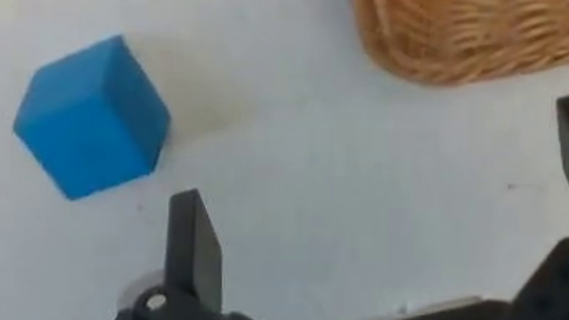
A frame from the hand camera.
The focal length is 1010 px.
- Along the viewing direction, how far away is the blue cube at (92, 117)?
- Somewhere near 0.461 m.
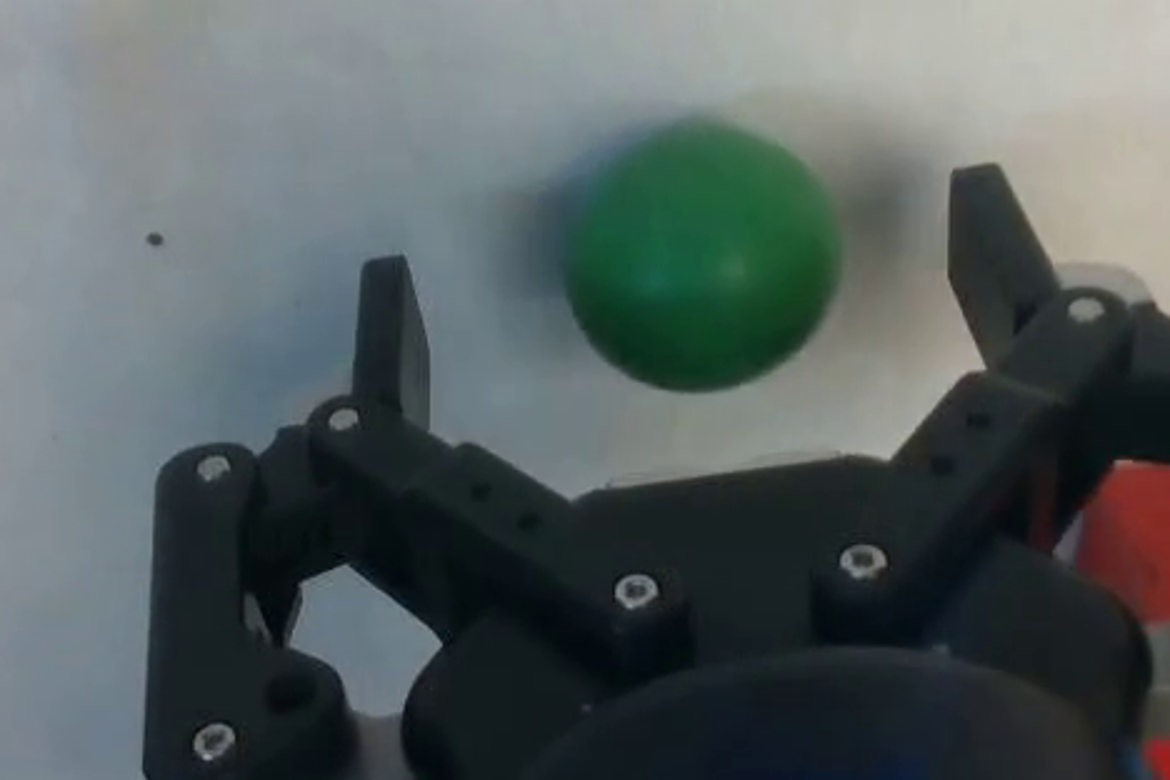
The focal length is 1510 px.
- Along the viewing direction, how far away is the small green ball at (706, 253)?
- Somewhere near 0.225 m.
